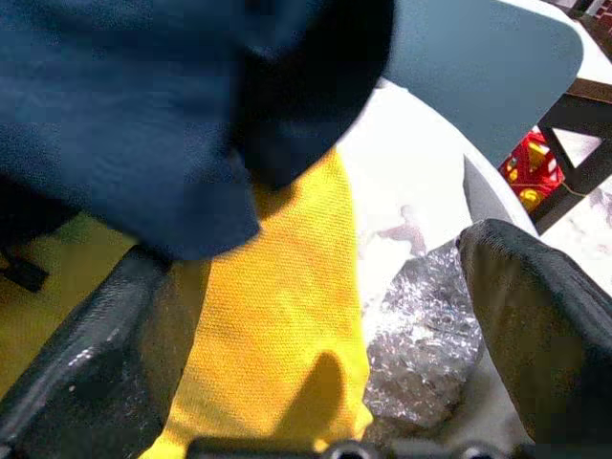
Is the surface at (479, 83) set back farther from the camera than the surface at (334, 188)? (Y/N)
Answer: Y
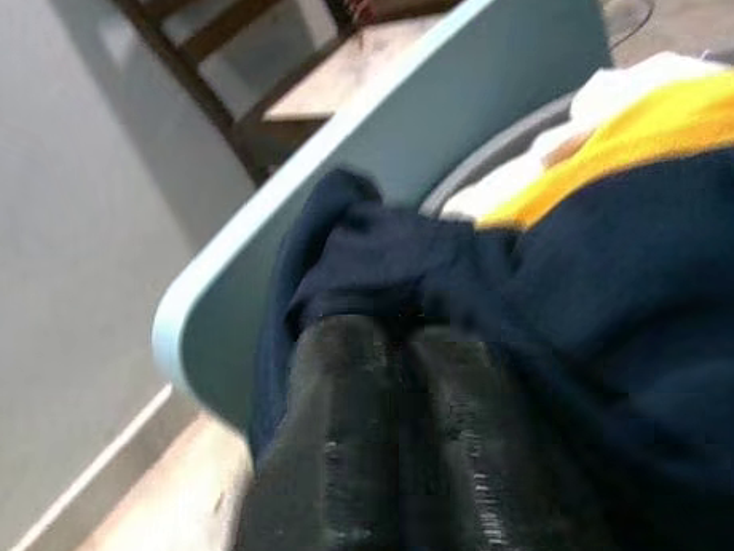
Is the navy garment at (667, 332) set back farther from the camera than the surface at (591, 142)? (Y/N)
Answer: N
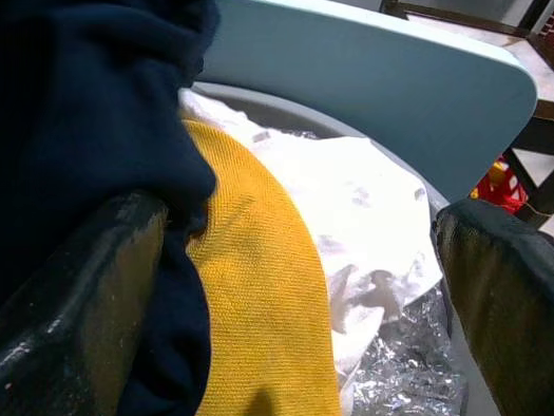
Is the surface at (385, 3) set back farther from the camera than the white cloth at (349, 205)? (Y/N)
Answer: Y
